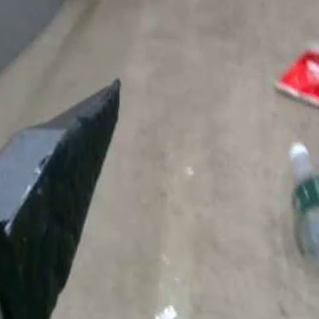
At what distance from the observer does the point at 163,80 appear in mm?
967

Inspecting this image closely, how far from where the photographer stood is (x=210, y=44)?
1063mm

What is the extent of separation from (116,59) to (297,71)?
46.6 cm

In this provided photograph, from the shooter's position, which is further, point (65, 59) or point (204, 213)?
point (65, 59)

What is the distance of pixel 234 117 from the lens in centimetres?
81.8

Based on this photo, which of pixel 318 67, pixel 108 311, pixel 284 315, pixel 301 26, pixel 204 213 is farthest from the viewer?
pixel 301 26

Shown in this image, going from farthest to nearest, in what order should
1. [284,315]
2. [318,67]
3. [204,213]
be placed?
[318,67]
[204,213]
[284,315]

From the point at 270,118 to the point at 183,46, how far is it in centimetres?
36.2

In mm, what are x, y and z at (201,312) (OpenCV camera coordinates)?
(55, 143, 536)

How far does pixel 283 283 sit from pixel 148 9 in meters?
0.913

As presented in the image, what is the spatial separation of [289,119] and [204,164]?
191mm

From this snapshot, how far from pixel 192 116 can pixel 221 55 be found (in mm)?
234

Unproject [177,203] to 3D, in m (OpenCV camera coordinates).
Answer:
(0.031, 0.052, 0.679)

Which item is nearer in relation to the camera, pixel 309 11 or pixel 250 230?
pixel 250 230

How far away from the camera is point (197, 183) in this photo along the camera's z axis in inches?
27.63

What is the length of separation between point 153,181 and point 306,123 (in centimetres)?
30.2

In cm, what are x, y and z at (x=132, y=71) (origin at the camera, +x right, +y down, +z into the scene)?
(-6.1, -15.8, 101.6)

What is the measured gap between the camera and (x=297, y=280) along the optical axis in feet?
1.754

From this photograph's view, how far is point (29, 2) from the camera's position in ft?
3.939

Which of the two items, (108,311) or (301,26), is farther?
(301,26)

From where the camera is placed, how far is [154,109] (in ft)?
2.904

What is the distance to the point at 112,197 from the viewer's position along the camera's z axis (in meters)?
0.716

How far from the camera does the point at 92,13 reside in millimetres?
1325
